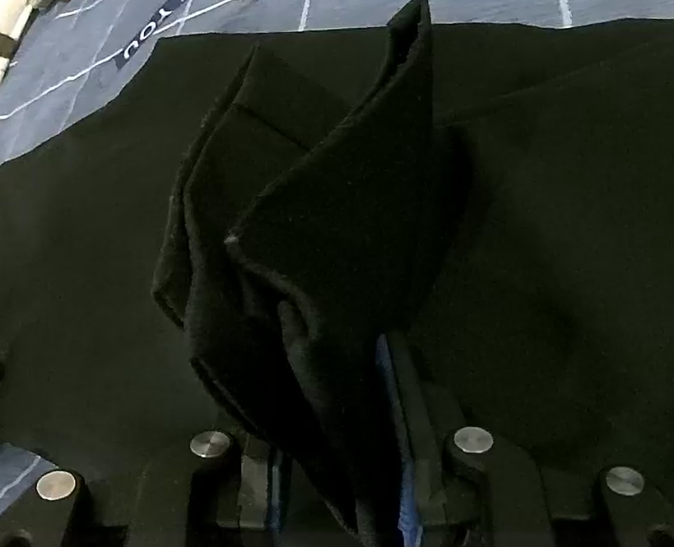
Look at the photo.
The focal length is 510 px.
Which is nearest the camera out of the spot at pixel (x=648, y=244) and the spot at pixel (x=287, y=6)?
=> The spot at pixel (x=648, y=244)
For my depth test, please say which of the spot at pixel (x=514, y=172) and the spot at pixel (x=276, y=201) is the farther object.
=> The spot at pixel (x=514, y=172)
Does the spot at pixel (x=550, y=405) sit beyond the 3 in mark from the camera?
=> Yes
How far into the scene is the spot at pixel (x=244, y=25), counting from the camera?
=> Roughly 10.1 in
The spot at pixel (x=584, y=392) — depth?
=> Roughly 4.4 in
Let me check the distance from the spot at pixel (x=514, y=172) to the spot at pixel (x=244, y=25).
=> Roughly 7.5 in
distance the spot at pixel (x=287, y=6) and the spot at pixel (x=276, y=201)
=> Roughly 7.9 in
